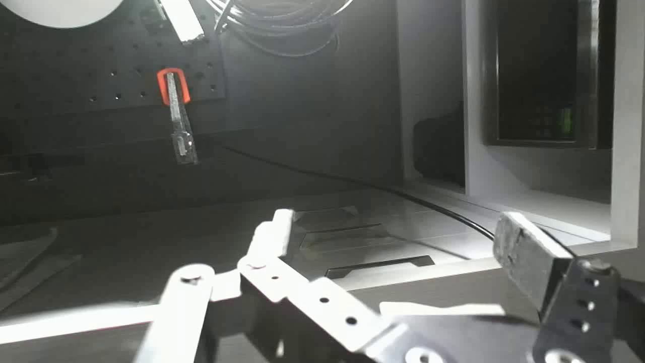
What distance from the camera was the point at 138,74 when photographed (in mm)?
533

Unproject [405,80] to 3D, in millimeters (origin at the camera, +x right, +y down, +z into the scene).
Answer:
(220, -279, 1003)

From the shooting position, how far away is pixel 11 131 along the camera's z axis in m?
0.521

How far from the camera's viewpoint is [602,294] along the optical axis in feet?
0.314

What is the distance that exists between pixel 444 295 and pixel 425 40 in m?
0.756

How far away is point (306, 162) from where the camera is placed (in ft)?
3.350

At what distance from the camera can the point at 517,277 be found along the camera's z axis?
0.469 ft

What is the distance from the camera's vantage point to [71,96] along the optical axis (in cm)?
52.6

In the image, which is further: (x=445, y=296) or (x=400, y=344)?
(x=445, y=296)

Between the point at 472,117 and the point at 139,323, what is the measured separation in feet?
2.110

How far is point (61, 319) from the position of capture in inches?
16.68

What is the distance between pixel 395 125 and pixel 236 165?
457 mm

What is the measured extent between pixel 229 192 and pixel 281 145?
19.4 cm

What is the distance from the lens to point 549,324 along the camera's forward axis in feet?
0.272

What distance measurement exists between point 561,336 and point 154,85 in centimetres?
57.3

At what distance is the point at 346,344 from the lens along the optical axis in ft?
0.256

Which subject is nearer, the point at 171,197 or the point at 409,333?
the point at 409,333

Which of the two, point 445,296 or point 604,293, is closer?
point 604,293

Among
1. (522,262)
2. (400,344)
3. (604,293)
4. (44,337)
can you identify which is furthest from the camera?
(44,337)

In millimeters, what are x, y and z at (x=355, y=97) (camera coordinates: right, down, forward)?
(85, -237, 1016)

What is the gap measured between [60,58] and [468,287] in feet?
2.065

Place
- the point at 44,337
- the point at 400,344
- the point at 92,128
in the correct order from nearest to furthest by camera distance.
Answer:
the point at 400,344 → the point at 44,337 → the point at 92,128

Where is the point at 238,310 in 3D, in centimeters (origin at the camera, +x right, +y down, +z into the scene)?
(-2.6, 3.8, 11.1)
